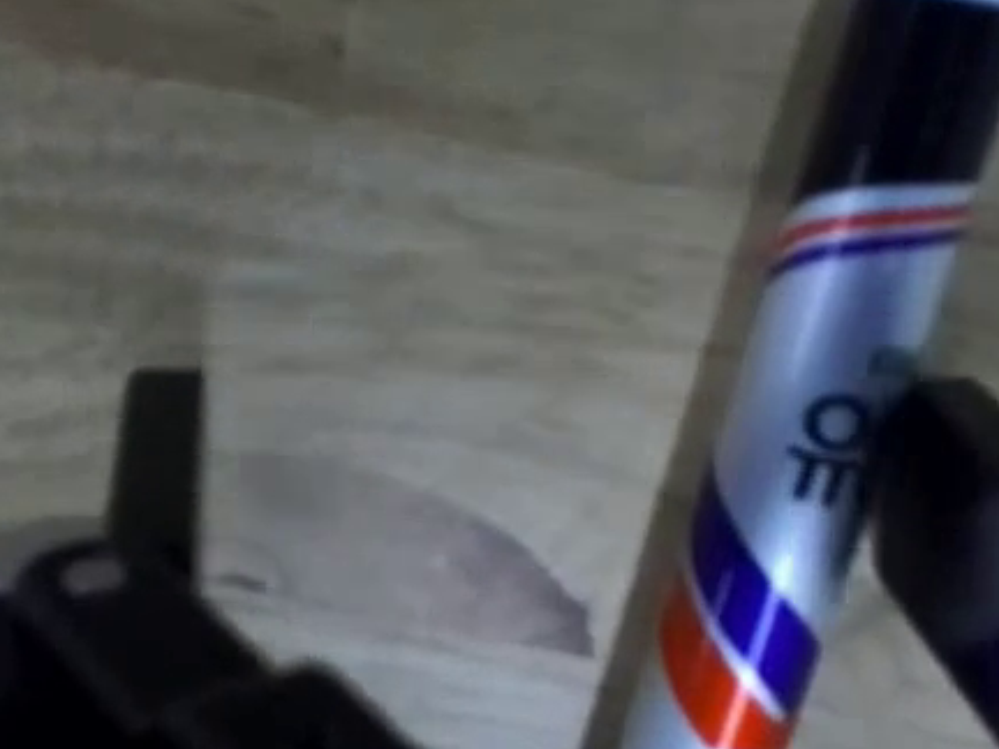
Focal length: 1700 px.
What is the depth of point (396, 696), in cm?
18.0
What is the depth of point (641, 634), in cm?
17.7
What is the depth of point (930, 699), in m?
0.178
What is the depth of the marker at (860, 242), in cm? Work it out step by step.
Physical size ~ 1.5 cm
Endpoints: (787, 218), (949, 272)
Apparent size = sqrt((949 - 787)**2 + (272 - 218)**2) = 171 px
Distance = focal length * physical size / apparent size = 1700 * 1.5 / 171 = 14.9 cm
